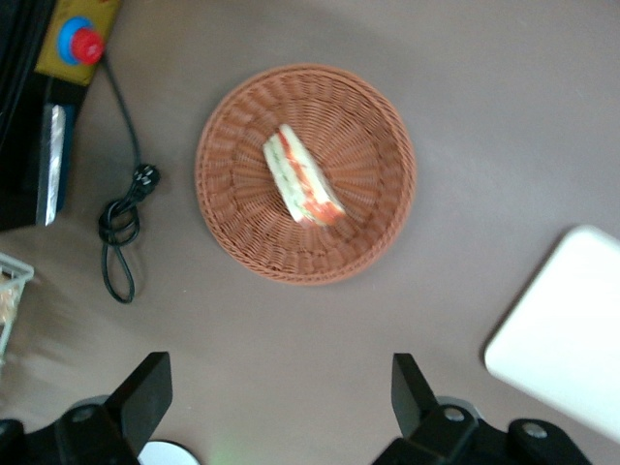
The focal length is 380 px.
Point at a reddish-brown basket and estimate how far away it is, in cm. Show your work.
Position in the image: (347, 125)
Edge pixels: (306, 64), (306, 284)
Size in pixels = 284 - 64 = 220 px
True size ≈ 29.1 cm
Distance = focal length · true size / size in pixels = 380 · 29.1 / 220 = 50.3 cm
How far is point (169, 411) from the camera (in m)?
0.65
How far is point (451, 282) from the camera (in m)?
0.58
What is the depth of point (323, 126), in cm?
52.4
